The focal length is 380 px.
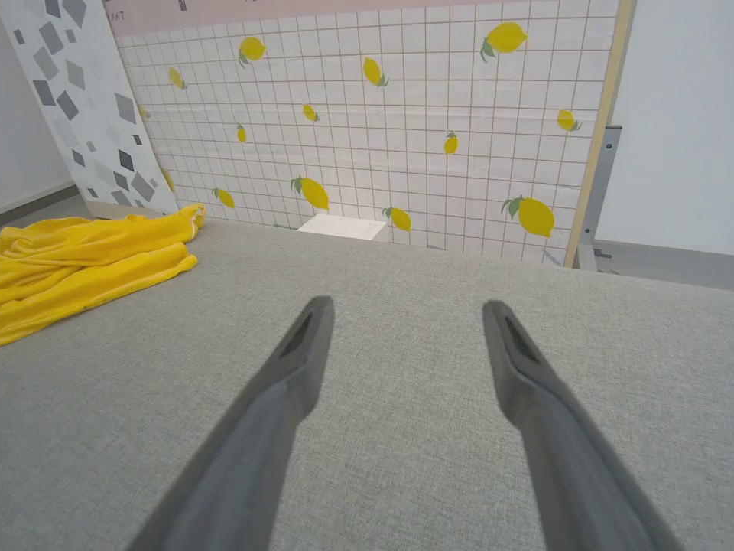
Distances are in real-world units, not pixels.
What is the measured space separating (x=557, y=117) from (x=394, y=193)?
404 mm

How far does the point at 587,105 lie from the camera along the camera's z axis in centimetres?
67.9

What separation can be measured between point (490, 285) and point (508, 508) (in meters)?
0.21

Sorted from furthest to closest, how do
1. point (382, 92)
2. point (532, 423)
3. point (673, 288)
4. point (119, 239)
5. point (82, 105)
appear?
point (82, 105)
point (382, 92)
point (119, 239)
point (673, 288)
point (532, 423)

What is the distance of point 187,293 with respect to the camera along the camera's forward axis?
1.262ft

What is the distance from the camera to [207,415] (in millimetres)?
258

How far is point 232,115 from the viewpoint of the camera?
40.84 inches

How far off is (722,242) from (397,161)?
2.710 feet

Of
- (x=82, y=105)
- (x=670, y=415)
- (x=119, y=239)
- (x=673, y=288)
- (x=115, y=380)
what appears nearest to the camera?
(x=670, y=415)

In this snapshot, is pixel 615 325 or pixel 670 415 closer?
pixel 670 415

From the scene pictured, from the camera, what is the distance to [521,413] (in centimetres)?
7.8

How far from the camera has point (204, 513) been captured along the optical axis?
0.06 metres

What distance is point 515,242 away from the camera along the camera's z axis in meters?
0.89

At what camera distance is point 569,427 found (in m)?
0.07

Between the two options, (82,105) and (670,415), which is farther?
(82,105)

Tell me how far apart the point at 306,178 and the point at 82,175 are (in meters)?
1.01

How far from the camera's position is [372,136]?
0.90 meters

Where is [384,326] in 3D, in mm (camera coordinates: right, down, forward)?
(15, 42, 313)

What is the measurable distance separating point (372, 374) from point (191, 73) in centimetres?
107.3

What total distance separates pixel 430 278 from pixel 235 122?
2.939ft

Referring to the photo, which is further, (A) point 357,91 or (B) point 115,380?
(A) point 357,91

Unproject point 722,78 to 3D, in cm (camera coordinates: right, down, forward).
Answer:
(73.1, -40.7, 69.3)

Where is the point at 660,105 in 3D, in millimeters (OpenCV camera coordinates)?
(644, -375, 765)
